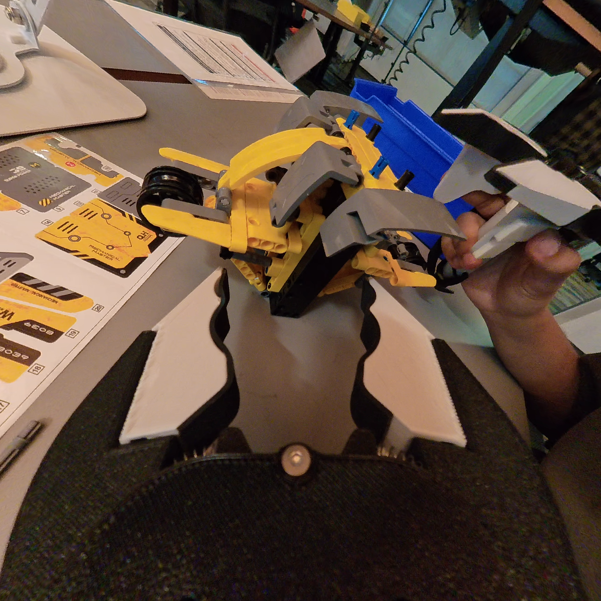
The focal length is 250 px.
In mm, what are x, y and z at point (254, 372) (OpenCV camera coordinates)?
(-31, 48, 169)

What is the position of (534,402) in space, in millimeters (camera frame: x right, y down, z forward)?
(274, 120, 296)

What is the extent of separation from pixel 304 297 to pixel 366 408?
4.35 inches

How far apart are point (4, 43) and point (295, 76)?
307.7 centimetres

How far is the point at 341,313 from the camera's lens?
23.6 centimetres

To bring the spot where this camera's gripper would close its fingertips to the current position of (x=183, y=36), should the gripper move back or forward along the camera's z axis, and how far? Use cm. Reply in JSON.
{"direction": "forward", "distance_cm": 25.9}

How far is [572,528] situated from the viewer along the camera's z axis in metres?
0.191

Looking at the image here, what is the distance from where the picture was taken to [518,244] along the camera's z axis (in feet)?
0.691

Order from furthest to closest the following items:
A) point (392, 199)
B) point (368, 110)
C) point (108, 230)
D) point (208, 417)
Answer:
point (108, 230) > point (368, 110) > point (392, 199) > point (208, 417)

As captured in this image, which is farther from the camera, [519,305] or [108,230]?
[519,305]

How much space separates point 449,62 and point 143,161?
6.872 metres

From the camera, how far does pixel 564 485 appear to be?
21.2 cm

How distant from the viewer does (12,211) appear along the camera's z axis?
153mm

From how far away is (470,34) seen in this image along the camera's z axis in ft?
5.445

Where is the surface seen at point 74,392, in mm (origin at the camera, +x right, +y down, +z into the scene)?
(-110, 45, 122)

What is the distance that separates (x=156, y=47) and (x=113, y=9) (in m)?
0.082

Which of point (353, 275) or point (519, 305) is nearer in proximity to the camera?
point (353, 275)

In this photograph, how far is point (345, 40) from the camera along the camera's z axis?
3730mm

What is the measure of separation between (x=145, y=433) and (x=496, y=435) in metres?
0.084

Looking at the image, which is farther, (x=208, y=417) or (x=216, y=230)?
(x=216, y=230)

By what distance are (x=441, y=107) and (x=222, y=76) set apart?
1.408 m

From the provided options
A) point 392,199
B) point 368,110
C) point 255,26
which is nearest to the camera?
point 392,199

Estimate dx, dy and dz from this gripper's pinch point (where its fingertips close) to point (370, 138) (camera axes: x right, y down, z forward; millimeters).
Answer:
(40, -79, -8)

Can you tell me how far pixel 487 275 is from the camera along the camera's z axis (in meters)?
0.241

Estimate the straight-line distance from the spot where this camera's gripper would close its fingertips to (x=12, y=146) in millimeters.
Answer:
222

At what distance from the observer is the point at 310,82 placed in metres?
3.378

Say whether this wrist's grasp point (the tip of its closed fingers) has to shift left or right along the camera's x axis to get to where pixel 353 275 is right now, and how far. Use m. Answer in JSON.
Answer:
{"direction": "right", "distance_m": 0.040}
